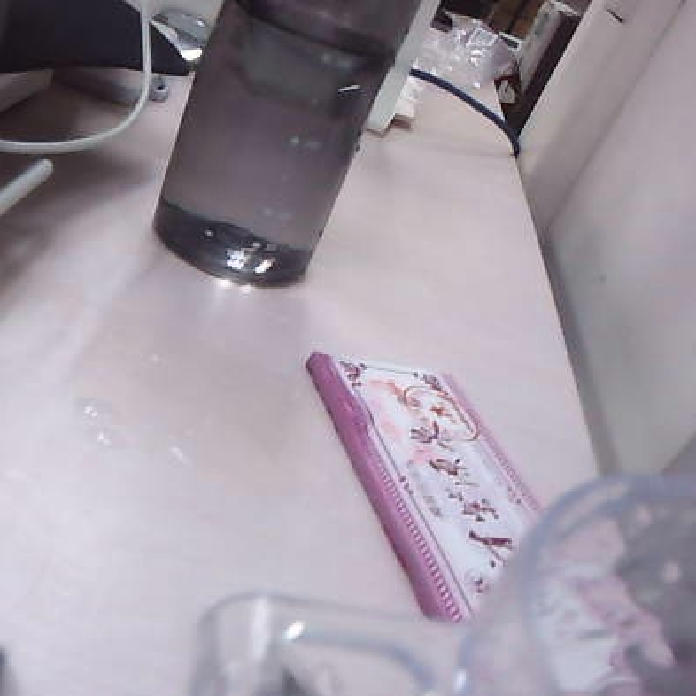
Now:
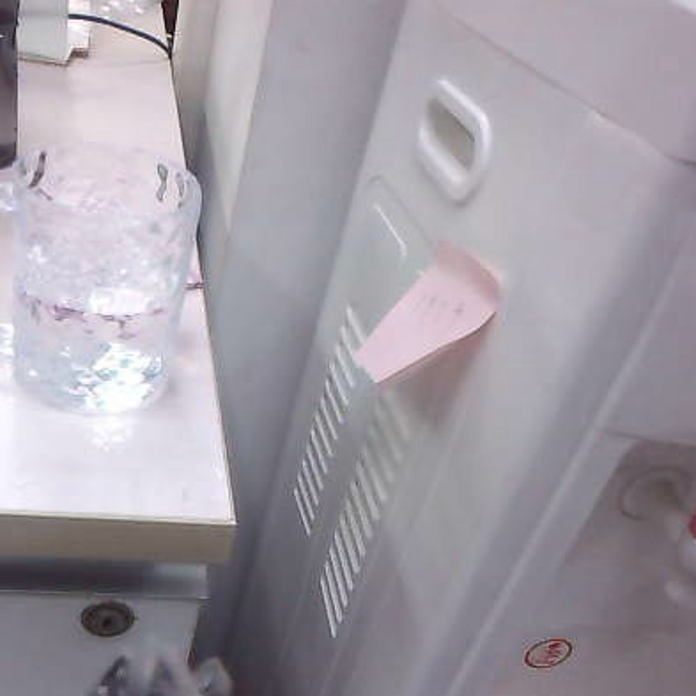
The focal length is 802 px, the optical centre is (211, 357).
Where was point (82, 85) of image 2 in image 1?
[405, 171]
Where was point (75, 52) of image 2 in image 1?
[397, 120]
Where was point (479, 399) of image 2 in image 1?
out of view
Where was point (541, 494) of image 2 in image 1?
out of view
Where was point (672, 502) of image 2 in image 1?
out of view
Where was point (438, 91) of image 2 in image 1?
out of view
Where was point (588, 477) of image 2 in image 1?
out of view
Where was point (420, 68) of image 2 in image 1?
out of view
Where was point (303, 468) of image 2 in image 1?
out of view
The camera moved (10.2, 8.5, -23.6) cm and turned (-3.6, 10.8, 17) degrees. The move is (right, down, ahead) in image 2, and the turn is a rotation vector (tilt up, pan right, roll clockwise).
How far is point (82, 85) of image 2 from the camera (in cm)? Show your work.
Same point in image 1: (405, 171)
Lens distortion: small
With the camera's turn undone = (405, 171) rotated by (3.6, -10.8, -17) degrees = (185, 95)
Disparity in x = 185 - 82 = 103 px
Pixels from centre = 185 - 211 = -26 px
Depth = (focal length * move right - pixels from centre * move ahead) / disparity = (802 * 10.2 - (-26) * (-23.6)) / 103 = (8180.4 - 613.6) / 103 = 7566.8 / 103 = 73.5 cm
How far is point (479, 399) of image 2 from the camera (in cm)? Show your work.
Same point in image 1: out of view, so can't triangulate
Depth by eye: about 35.5 cm
